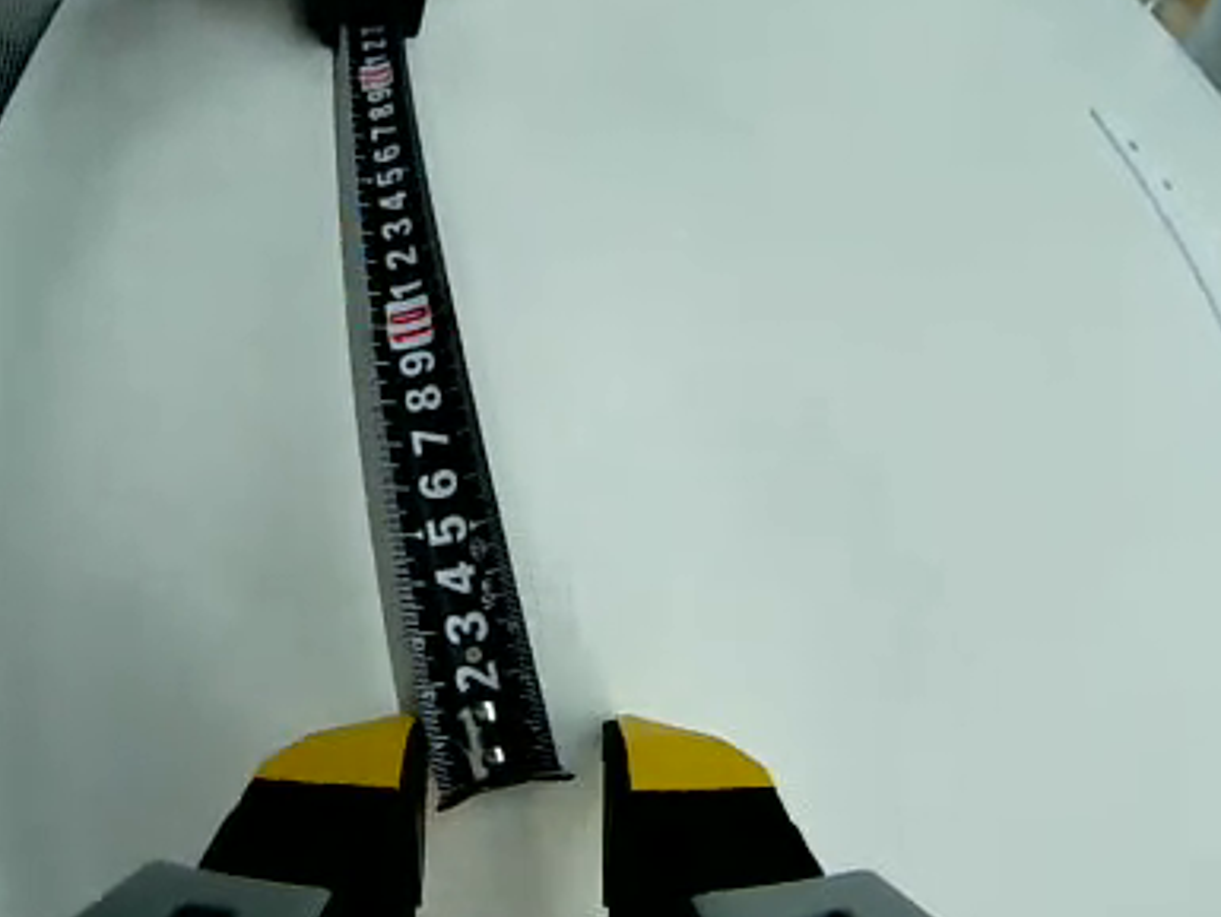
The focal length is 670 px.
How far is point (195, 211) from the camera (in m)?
0.18
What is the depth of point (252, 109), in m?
0.20
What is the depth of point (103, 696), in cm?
12.0
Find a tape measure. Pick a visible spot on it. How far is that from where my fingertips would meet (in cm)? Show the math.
Where the fingertips would meet: pixel (534, 695), depth ≈ 12.5 cm
Tape measure: pixel (439, 540), depth ≈ 13.4 cm
Ahead = object depth - fingertip depth = 13.4 - 12.5 = 0.9 cm
Right of the fingertips ≈ -1.9 cm
Down from the fingertips ≈ -3.1 cm
Total distance = √(ahead² + right² + down²) = √(0.9² + (-1.9)² + (-3.1)²) = 3.7 cm
